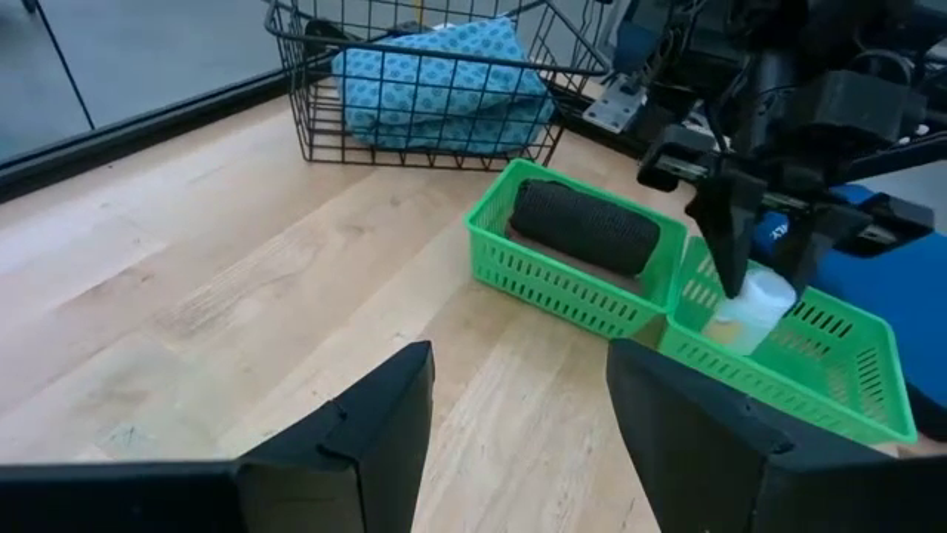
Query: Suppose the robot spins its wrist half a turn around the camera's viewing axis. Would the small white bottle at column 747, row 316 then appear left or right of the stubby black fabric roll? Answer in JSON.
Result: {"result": "left"}
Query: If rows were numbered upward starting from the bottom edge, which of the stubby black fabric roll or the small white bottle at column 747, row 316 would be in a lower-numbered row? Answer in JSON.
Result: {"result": "the small white bottle"}
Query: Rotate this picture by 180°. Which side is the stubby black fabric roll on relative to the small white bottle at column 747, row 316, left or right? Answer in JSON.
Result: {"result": "right"}
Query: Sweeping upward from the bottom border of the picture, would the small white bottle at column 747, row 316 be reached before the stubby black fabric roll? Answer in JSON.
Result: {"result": "yes"}
